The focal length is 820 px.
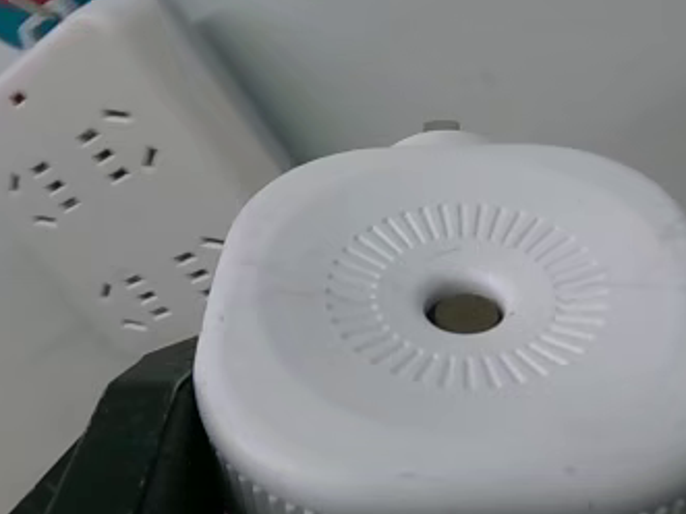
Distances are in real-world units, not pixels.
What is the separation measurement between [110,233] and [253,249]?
0.176m

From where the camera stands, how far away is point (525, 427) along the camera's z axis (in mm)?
70

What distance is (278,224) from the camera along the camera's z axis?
94 mm

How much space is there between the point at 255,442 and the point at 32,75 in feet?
0.608

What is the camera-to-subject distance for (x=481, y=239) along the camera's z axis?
0.093 meters

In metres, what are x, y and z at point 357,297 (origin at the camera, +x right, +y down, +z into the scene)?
(0.002, 0.004, 0.086)

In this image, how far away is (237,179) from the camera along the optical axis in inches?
8.94

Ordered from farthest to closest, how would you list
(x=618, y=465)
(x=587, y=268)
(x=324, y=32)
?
1. (x=324, y=32)
2. (x=587, y=268)
3. (x=618, y=465)

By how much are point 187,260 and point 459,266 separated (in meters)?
0.174

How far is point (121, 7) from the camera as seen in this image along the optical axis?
207 millimetres

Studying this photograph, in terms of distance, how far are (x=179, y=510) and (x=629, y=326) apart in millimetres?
46

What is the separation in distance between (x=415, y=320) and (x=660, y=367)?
24mm

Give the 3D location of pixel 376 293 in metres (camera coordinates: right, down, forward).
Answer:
(0.004, 0.004, 0.087)

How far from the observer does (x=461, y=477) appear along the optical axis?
6.6 centimetres

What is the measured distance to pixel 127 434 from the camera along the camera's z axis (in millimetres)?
72

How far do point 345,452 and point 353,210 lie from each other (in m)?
0.036

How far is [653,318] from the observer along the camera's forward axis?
0.079m

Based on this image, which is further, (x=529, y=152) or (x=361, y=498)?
(x=529, y=152)

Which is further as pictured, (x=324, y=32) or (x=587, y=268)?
(x=324, y=32)

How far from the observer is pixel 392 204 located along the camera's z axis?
0.098m

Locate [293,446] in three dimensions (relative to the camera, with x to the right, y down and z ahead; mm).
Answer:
(-4, 16, 70)

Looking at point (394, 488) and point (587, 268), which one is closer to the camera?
point (394, 488)

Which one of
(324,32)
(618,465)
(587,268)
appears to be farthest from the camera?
(324,32)
